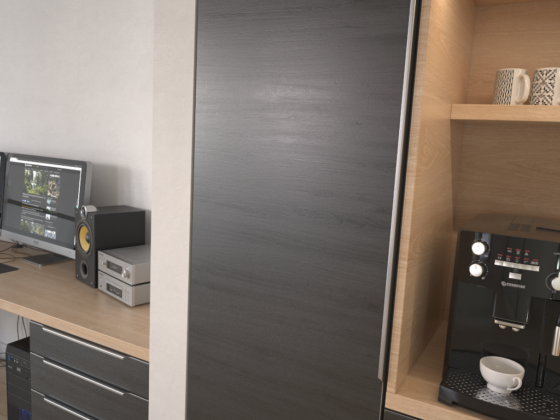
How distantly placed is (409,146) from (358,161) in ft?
0.40

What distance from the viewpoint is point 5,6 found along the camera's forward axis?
266cm

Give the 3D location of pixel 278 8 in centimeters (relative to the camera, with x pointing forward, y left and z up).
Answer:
(120, 0, 50)

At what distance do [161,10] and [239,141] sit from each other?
452 mm

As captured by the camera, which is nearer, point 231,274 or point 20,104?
point 231,274

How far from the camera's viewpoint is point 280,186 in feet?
4.09

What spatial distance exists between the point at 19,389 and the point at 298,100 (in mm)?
1688

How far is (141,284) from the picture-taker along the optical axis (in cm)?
192

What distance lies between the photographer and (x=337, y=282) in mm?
1197

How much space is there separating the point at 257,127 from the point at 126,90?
1272mm

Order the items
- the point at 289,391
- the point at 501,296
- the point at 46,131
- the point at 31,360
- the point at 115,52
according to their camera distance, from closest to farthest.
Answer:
the point at 501,296 < the point at 289,391 < the point at 31,360 < the point at 115,52 < the point at 46,131

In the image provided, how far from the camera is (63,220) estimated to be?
234 centimetres

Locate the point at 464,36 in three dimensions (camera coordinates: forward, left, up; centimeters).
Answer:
(138, -53, 50)

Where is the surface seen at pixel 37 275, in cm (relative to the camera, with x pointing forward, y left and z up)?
(225, 113, -30)

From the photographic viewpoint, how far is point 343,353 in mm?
1208

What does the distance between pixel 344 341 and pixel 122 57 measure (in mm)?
1748

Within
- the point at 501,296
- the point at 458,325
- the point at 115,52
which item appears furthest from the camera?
the point at 115,52

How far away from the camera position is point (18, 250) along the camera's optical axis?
2.69 metres

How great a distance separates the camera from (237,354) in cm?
137

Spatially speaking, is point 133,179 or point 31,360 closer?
point 31,360

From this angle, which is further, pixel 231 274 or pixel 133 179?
pixel 133 179

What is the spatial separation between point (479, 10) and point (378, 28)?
2.06ft

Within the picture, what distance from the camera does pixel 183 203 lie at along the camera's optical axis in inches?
55.4
